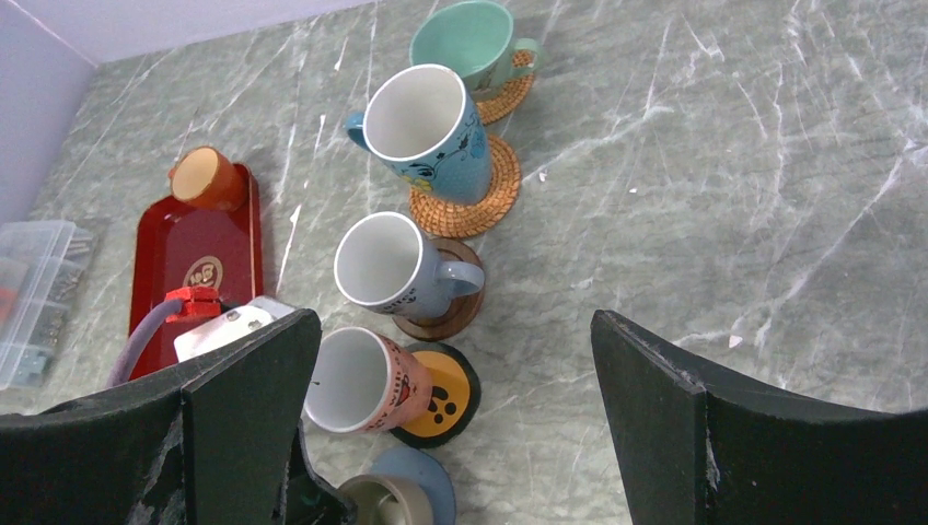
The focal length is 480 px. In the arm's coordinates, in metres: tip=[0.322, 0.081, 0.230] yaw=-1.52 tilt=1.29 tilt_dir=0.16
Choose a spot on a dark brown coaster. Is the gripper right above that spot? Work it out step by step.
Dark brown coaster: at (436, 328)
Where the gripper would land: (575, 399)
Gap right in the image ≈ -0.107 m
Gap up in the image ≈ 0.060 m
Image right, in the arm's axes = (cos(yaw), sin(yaw)) = (cos(-1.52), sin(-1.52)) = (0.051, -0.999)
Image up, in the arm's axes = (-sin(yaw), cos(yaw)) = (0.999, 0.051)
Move = gap right · image right + gap up · image up = -0.107 · (0.051, -0.999) + 0.060 · (0.999, 0.051) = (0.054, 0.110) m
New position = tip + move = (0.322, 0.081) + (0.054, 0.110) = (0.376, 0.191) m
Length of the move = √(0.054² + 0.110²) = 0.123 m
Lined up (within 0.02 m)? 0.123 ≥ 0.02, so no
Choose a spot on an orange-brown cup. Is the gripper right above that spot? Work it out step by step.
Orange-brown cup: at (207, 181)
Where the gripper would land: (575, 399)
Gap right in the image ≈ -0.340 m
Gap up in the image ≈ 0.218 m
Image right, in the arm's axes = (cos(yaw), sin(yaw)) = (cos(-1.52), sin(-1.52)) = (0.051, -0.999)
Image up, in the arm's axes = (-sin(yaw), cos(yaw)) = (0.999, 0.051)
Move = gap right · image right + gap up · image up = -0.340 · (0.051, -0.999) + 0.218 · (0.999, 0.051) = (0.200, 0.351) m
New position = tip + move = (0.322, 0.081) + (0.200, 0.351) = (0.522, 0.432) m
Length of the move = √(0.200² + 0.351²) = 0.404 m
Lined up (within 0.02 m)? 0.404 ≥ 0.02, so no
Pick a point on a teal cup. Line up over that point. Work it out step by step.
Teal cup: at (465, 41)
Where the gripper would land: (575, 399)
Gap right in the image ≈ -0.066 m
Gap up in the image ≈ 0.314 m
Image right, in the arm's axes = (cos(yaw), sin(yaw)) = (cos(-1.52), sin(-1.52)) = (0.051, -0.999)
Image up, in the arm's axes = (-sin(yaw), cos(yaw)) = (0.999, 0.051)
Move = gap right · image right + gap up · image up = -0.066 · (0.051, -0.999) + 0.314 · (0.999, 0.051) = (0.310, 0.082) m
New position = tip + move = (0.322, 0.081) + (0.310, 0.082) = (0.632, 0.163) m
Length of the move = √(0.310² + 0.082²) = 0.321 m
Lined up before moving (within 0.02 m)? 0.321 ≥ 0.02, so no
